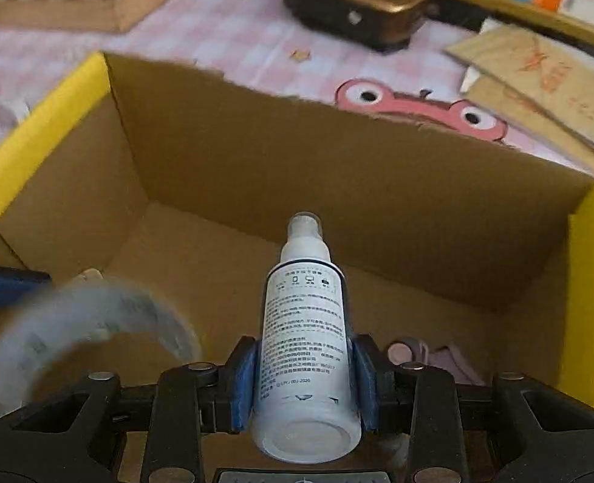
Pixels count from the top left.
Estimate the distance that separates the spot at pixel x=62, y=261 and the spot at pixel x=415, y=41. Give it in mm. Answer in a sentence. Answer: Going straight from the spot at pixel x=62, y=261 to the spot at pixel x=415, y=41 covers 371 millimeters.
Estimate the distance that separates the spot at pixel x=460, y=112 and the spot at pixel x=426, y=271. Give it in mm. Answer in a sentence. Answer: Going straight from the spot at pixel x=460, y=112 to the spot at pixel x=426, y=271 covers 179 millimeters.
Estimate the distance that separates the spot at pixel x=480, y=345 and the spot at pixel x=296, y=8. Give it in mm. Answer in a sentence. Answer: Going straight from the spot at pixel x=480, y=345 to the spot at pixel x=296, y=8 covers 353 millimeters.
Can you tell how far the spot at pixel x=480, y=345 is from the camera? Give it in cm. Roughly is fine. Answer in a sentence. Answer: From the viewpoint of this photo, the spot at pixel x=480, y=345 is 23 centimeters away.
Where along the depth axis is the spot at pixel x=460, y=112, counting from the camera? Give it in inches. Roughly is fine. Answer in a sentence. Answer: Along the camera's viewing axis, the spot at pixel x=460, y=112 is 14 inches out.
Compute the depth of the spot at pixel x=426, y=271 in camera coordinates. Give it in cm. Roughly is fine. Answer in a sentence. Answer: In this image, the depth of the spot at pixel x=426, y=271 is roughly 23 centimeters.
